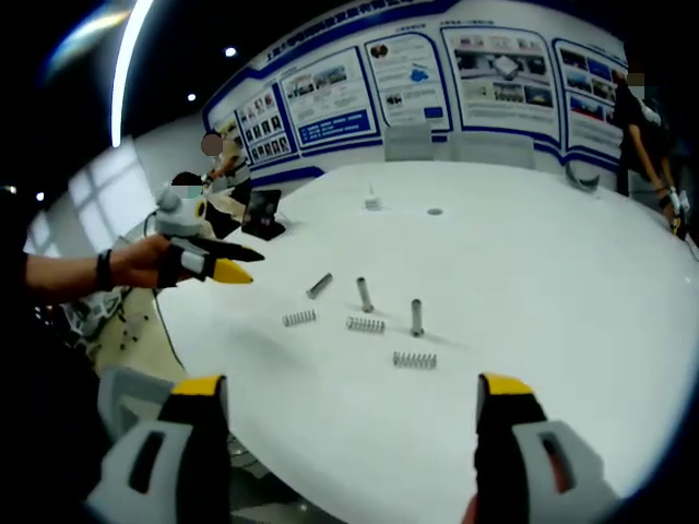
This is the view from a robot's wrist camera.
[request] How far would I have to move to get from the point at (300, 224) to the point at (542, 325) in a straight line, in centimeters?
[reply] About 63.1 centimeters apart.
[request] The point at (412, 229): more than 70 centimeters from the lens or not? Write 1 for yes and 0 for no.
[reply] 0
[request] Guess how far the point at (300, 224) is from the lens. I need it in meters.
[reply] It's about 0.657 meters away.
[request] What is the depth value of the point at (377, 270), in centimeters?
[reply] It's about 40.6 centimeters away.
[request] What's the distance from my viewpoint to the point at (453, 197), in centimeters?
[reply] Its depth is about 58.6 centimeters.
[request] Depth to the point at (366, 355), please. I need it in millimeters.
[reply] Estimated at 274 millimeters.
